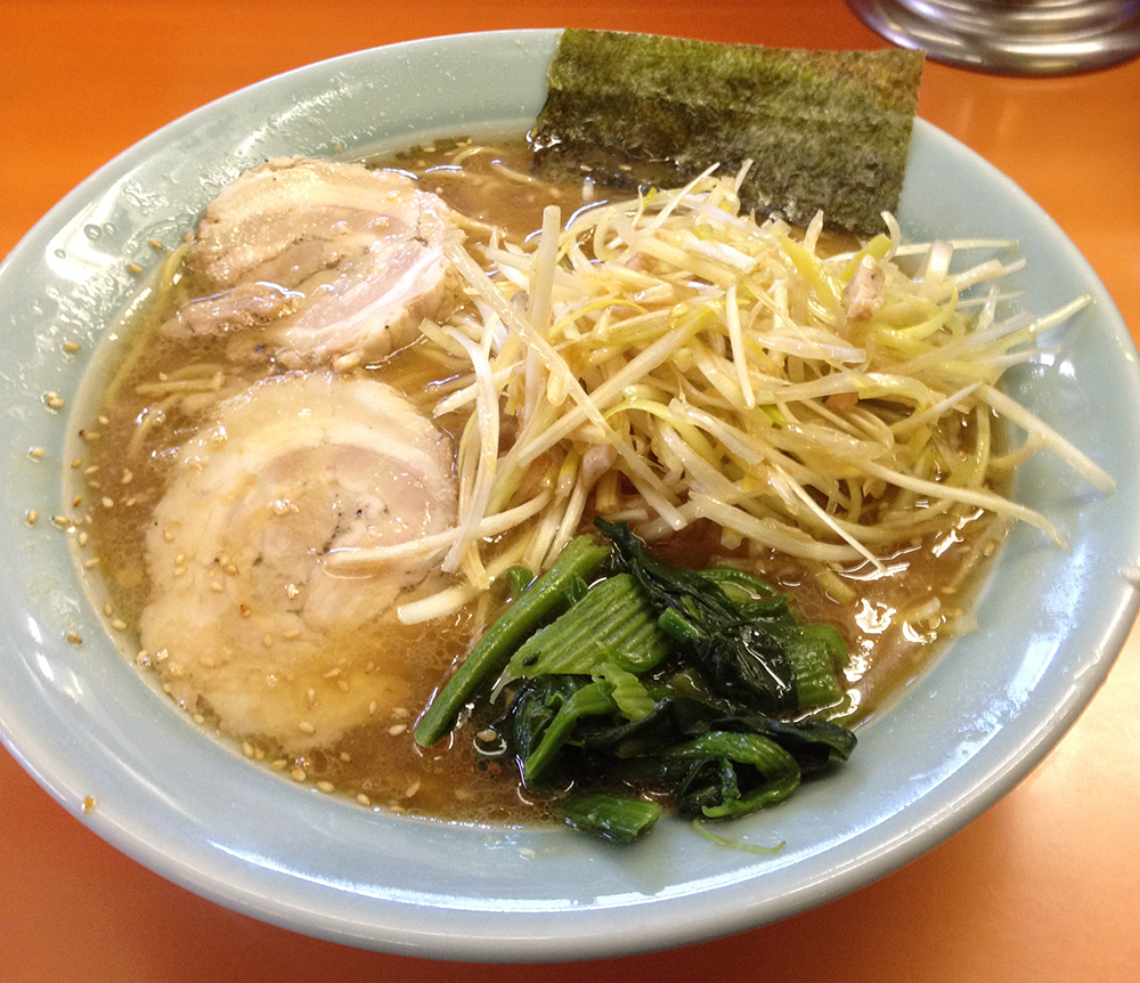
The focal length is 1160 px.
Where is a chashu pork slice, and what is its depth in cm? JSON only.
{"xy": [277, 546], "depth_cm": 20.1}
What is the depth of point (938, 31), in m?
0.331
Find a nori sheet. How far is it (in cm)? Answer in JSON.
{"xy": [733, 121], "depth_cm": 25.7}
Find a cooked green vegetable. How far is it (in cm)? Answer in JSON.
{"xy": [656, 688], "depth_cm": 17.4}
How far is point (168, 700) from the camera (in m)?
0.184
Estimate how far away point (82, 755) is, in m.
0.164
